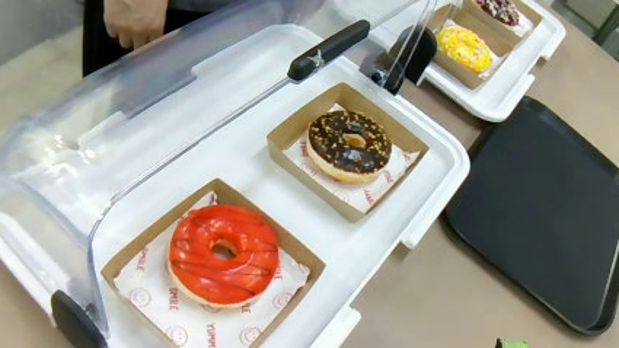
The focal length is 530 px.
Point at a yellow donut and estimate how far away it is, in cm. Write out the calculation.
Position in the image: (458, 42)
Opposite edges: (438, 32), (491, 61)
Span in the image = √((491 − 438)² + (61 − 32)²) = 60 px
Physical span ≈ 9.0 cm
Depth = focal length × physical span / span in the image = 530 × 9.0 / 60 = 79.5 cm
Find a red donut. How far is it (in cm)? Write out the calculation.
Position in the image: (225, 246)
Opposite edges: (169, 255), (277, 255)
Span in the image = 277 − 169 = 108 px
Physical span ≈ 9.1 cm
Depth = focal length × physical span / span in the image = 530 × 9.1 / 108 = 44.7 cm
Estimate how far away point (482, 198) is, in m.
0.619
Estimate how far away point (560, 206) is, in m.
0.661
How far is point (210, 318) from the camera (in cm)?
42.7
